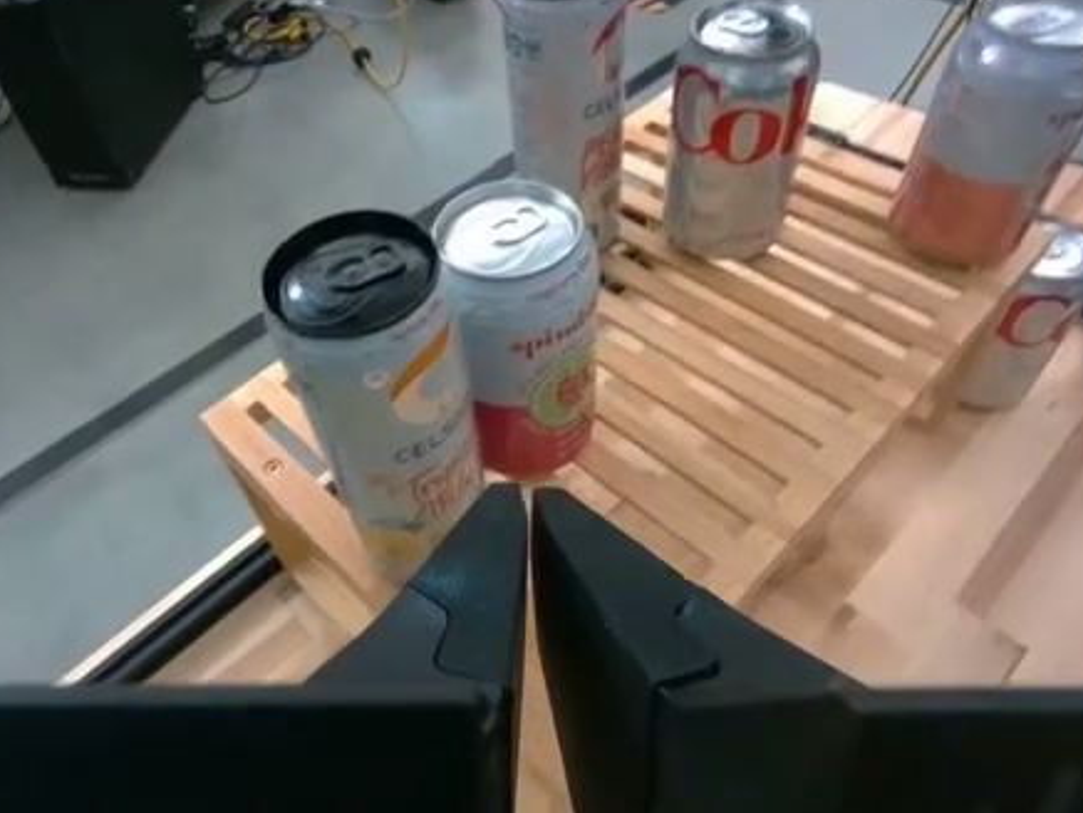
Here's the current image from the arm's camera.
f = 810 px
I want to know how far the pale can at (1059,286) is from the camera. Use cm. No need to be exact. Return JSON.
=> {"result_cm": 47}
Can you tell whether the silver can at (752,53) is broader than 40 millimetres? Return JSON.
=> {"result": true}
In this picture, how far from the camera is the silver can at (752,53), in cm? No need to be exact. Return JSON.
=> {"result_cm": 36}
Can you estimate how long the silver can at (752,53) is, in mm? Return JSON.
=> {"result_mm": 124}
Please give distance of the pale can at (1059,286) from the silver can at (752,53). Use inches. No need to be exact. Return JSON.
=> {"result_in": 11}
